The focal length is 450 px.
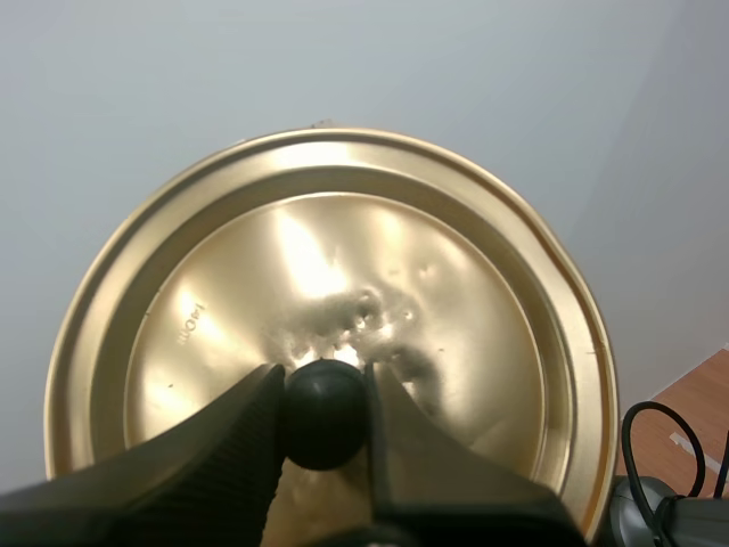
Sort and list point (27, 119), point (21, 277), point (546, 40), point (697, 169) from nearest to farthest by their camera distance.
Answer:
point (27, 119) → point (21, 277) → point (546, 40) → point (697, 169)

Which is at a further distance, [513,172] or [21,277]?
[513,172]

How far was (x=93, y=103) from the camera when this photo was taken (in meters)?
0.35

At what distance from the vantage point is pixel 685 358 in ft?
2.10

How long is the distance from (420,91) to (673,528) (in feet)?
1.26

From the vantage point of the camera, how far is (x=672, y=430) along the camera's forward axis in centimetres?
59.6

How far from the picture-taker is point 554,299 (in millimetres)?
137

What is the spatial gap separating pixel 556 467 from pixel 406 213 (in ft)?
0.30

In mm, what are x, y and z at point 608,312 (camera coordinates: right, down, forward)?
(306, 52, 570)

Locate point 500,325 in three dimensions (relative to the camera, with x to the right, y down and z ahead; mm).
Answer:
(41, 17, 144)

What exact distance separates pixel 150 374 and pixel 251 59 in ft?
1.01

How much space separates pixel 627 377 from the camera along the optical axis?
2.039 feet

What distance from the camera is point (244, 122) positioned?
15.05 inches

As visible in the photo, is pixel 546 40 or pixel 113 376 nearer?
pixel 113 376

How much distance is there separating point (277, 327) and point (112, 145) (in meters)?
0.31

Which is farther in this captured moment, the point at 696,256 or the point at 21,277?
the point at 696,256

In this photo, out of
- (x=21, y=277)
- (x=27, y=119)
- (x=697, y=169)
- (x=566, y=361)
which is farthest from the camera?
(x=697, y=169)

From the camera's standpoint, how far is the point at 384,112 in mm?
411

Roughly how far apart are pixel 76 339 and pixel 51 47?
311 millimetres

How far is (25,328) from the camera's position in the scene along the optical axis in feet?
1.29

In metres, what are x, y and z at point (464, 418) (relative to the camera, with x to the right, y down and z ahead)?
(0.029, 0.046, 0.140)

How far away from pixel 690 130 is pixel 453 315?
534 millimetres

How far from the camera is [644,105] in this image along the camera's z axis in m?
0.48
